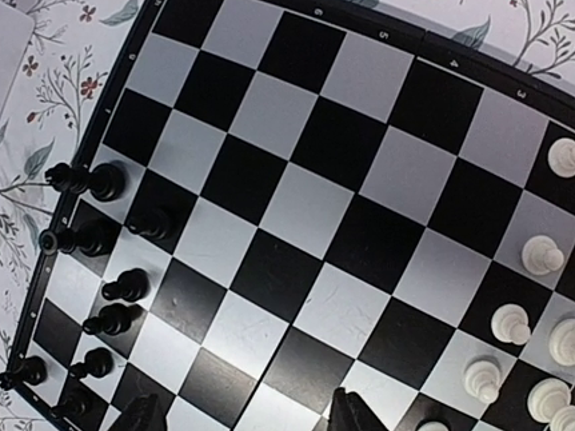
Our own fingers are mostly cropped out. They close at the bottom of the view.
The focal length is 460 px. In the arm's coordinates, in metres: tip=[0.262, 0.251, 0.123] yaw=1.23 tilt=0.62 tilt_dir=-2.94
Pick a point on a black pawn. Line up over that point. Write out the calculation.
Black pawn: at (131, 286)
Where the gripper would land: (324, 322)
Gap right in the image: about -0.090 m
Gap up in the image: about 0.015 m
Image right, in the arm's axes = (cos(yaw), sin(yaw)) = (cos(1.23), sin(1.23)) = (0.334, 0.942)
Image up, in the arm's axes = (-sin(yaw), cos(yaw)) = (-0.942, 0.334)
Move = gap right * image right + gap up * image up = -0.090 * (0.334, 0.942) + 0.015 * (-0.942, 0.334) = (-0.044, -0.080) m
Goal = tip + move = (0.262, 0.251) + (-0.044, -0.080) = (0.218, 0.171) m
Length of the move = sqrt((-0.044)^2 + (-0.080)^2) = 0.091 m
Already lined up (within 0.02 m)? 0.091 >= 0.02, so no
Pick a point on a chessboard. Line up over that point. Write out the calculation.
Chessboard: at (318, 191)
Where the gripper would land: (324, 322)
Gap right in the image: about -0.001 m
Gap up in the image: about 0.057 m
Image right, in the arm's axes = (cos(yaw), sin(yaw)) = (cos(1.23), sin(1.23)) = (0.334, 0.942)
Image up, in the arm's axes = (-sin(yaw), cos(yaw)) = (-0.942, 0.334)
Move = gap right * image right + gap up * image up = -0.001 * (0.334, 0.942) + 0.057 * (-0.942, 0.334) = (-0.054, 0.018) m
Goal = tip + move = (0.262, 0.251) + (-0.054, 0.018) = (0.208, 0.269) m
Length of the move = sqrt((-0.054)^2 + 0.018^2) = 0.057 m
Already lined up (within 0.02 m)? 0.057 >= 0.02, so no
